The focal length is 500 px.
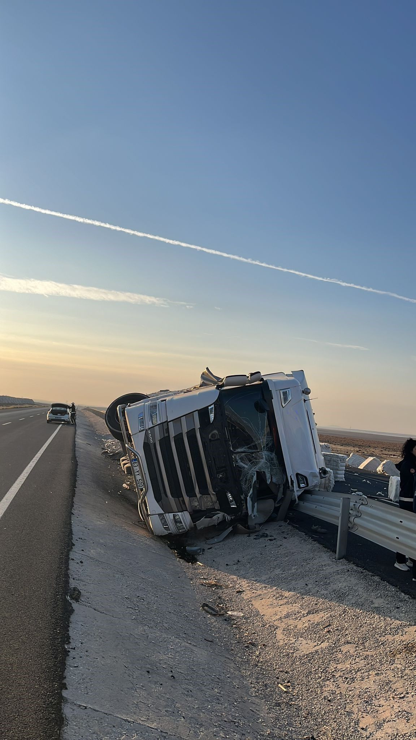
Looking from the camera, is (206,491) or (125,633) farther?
(206,491)

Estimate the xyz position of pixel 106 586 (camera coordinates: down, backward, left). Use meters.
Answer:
(2.53, -5.88, 1.18)

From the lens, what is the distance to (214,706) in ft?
12.9

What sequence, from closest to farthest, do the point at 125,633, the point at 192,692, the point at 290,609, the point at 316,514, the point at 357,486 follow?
1. the point at 192,692
2. the point at 125,633
3. the point at 290,609
4. the point at 316,514
5. the point at 357,486

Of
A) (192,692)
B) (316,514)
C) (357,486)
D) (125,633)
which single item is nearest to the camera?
(192,692)

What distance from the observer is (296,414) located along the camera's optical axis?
28.8 ft

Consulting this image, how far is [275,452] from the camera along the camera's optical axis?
8.71m

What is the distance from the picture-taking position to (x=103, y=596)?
5566mm

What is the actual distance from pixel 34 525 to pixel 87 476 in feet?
18.9

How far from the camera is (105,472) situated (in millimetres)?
15156

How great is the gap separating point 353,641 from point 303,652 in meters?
0.51

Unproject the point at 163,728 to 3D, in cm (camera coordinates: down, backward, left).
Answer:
(244, -342, 30)

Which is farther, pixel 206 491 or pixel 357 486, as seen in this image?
pixel 357 486

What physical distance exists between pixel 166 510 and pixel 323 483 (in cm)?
353

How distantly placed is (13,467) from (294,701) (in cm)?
1044

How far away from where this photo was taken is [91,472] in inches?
559

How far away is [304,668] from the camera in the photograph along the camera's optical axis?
15.6 ft

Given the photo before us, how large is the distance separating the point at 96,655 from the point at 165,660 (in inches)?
26.1

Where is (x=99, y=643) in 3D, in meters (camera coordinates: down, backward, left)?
(2.40, -4.41, 0.95)

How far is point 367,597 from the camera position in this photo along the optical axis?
5.55 meters

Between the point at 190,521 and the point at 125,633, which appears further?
the point at 190,521

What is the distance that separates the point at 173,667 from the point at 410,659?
2.05 m

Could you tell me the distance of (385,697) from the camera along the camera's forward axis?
4.03 metres
